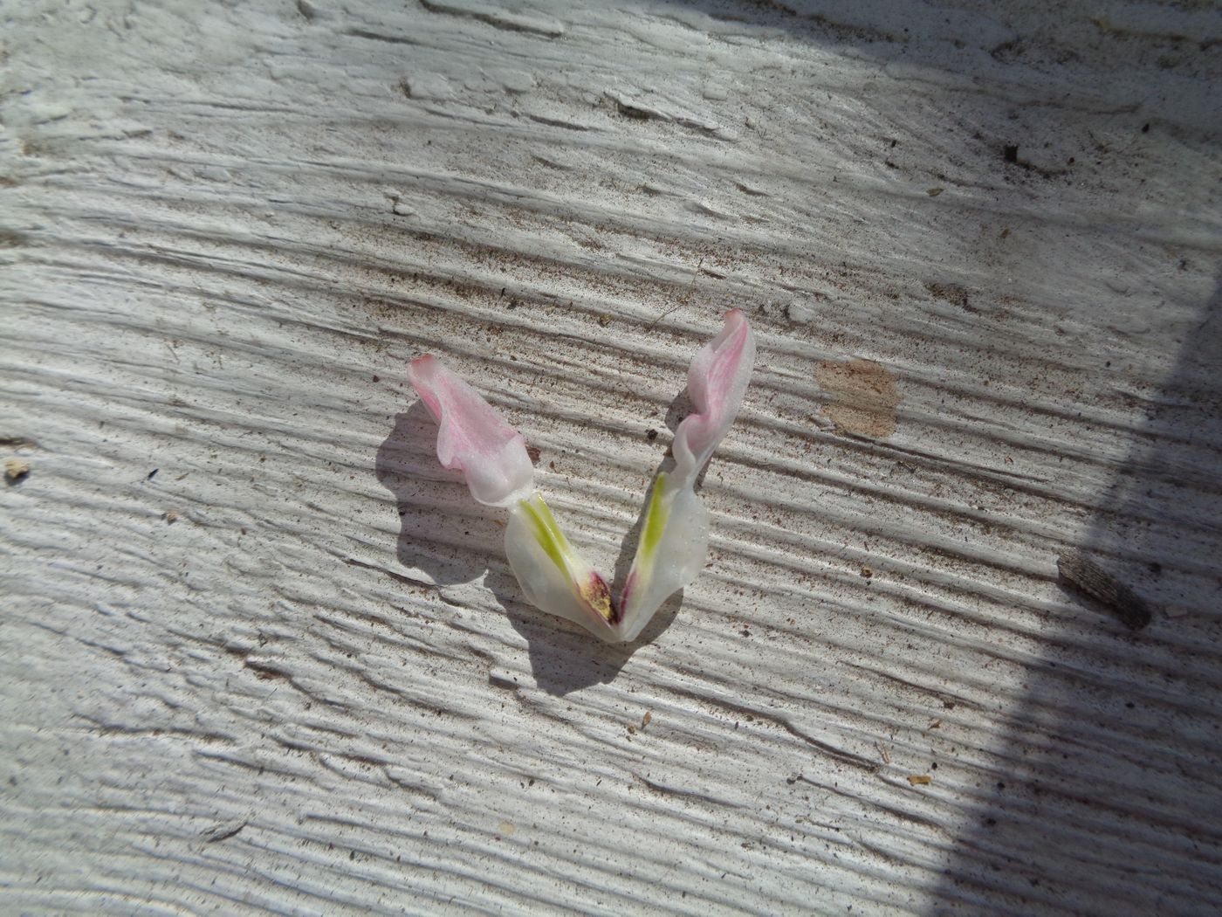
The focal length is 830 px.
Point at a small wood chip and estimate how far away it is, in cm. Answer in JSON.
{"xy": [1102, 589], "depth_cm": 4.9}
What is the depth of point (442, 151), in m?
0.053
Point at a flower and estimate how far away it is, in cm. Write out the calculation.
Location: (541, 529)
Edges: (476, 498), (696, 480)
Apparent span = √((696 - 476)² + (498 - 480)²) = 221 px
Real span ≈ 1.3 cm
Depth = focal length × real span / apparent span = 830 × 1.3 / 221 = 4.9 cm
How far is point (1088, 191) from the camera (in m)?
0.050
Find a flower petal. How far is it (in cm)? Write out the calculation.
Location: (676, 491)
Edges: (635, 637), (739, 312)
Apparent span = √((739 - 635)² + (637 - 312)²) = 341 px
Real span ≈ 2.0 cm
Depth = focal length × real span / apparent span = 830 × 2.0 / 341 = 4.9 cm
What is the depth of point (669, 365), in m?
0.053
